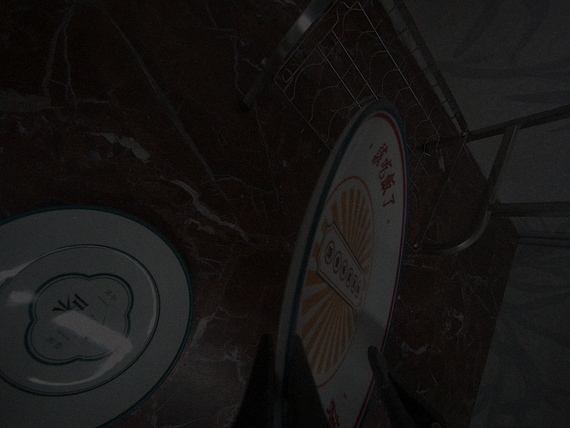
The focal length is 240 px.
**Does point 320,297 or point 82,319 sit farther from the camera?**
Point 82,319.

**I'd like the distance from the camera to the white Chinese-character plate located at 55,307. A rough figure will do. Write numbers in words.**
Twenty-two centimetres.

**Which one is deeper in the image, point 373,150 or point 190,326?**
Point 190,326.

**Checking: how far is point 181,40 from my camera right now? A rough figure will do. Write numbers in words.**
Twenty-eight centimetres.

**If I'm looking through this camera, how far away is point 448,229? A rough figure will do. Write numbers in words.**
Fifty-five centimetres.

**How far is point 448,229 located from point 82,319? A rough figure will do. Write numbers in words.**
Sixty-six centimetres.

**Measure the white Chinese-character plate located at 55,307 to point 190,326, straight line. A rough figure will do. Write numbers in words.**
Twelve centimetres.

